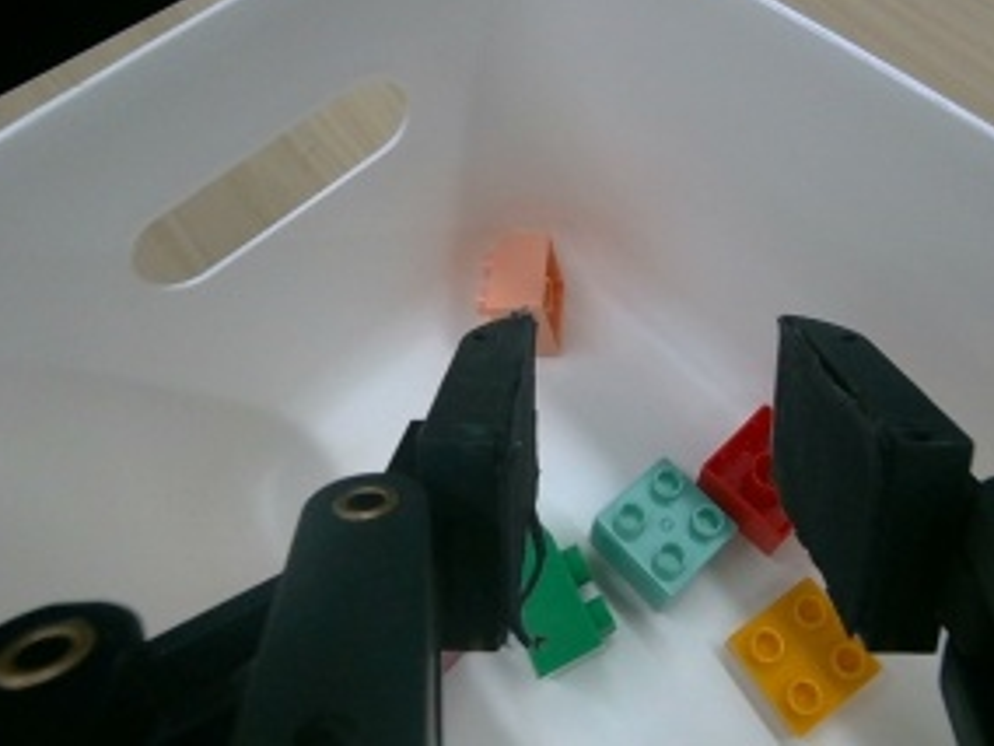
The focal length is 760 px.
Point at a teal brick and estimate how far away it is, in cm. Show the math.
Pixel: (659, 530)
Edge pixels: (620, 571), (699, 492)
Size in pixels = √((699 - 620)² + (571 - 492)²) = 112 px
True size ≈ 3.4 cm
Distance from the camera = focal length × true size / size in pixels = 760 × 3.4 / 112 = 23.1 cm
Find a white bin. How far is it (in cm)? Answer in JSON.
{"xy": [103, 418], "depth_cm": 19.4}
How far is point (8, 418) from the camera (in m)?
0.17
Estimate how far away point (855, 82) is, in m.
0.15
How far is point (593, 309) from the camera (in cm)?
28.6
